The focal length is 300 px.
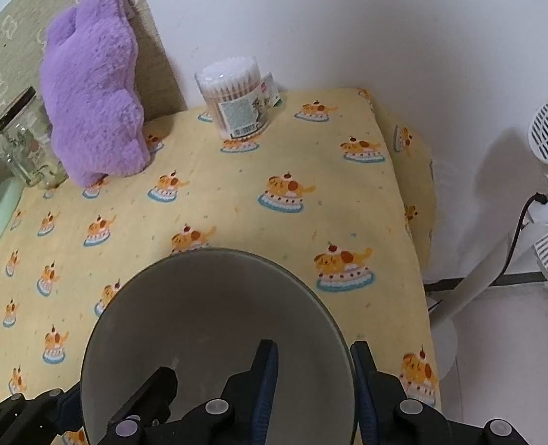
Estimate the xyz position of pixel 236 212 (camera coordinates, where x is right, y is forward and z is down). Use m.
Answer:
(-0.029, 0.237, -0.009)

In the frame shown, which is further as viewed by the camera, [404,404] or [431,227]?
[431,227]

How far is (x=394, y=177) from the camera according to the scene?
9.45 inches

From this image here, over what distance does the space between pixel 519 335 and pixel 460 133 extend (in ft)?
2.634

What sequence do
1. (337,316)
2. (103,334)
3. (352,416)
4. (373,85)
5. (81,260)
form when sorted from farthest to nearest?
(373,85) > (81,260) > (337,316) > (103,334) > (352,416)

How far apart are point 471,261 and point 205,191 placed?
2.200ft

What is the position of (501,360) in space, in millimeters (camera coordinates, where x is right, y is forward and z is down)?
(715, 670, 410)

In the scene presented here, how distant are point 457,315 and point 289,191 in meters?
0.855

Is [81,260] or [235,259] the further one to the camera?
[81,260]

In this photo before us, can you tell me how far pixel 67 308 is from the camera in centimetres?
22.2

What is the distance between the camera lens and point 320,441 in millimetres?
90

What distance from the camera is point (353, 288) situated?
7.21 inches

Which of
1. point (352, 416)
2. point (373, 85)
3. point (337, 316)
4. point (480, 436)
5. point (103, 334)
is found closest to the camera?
point (480, 436)

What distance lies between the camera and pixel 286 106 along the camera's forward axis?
1.029ft

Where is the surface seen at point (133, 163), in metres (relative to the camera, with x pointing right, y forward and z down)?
(-0.147, 0.287, -0.066)

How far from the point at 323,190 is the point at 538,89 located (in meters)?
0.362

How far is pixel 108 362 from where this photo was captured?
12.1cm

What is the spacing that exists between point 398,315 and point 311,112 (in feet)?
0.726

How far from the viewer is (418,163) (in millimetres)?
378

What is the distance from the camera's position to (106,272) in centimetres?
23.3

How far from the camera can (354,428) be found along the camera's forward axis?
0.262ft

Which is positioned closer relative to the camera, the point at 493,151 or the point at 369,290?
the point at 369,290

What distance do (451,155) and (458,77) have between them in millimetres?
139
